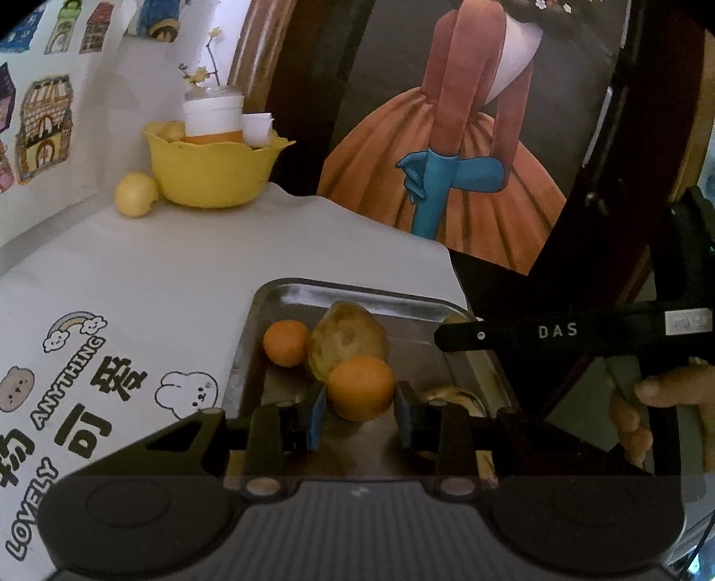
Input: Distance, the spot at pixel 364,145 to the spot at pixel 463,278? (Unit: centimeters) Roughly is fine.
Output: 42 centimeters
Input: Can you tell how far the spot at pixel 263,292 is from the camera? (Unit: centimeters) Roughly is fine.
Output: 27 centimeters
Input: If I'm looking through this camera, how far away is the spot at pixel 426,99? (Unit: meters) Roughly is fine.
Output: 0.60 meters
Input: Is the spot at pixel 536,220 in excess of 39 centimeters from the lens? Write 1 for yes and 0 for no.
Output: 1
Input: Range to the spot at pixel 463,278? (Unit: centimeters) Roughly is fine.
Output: 84 centimeters
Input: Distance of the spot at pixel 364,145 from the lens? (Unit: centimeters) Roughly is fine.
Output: 67 centimeters
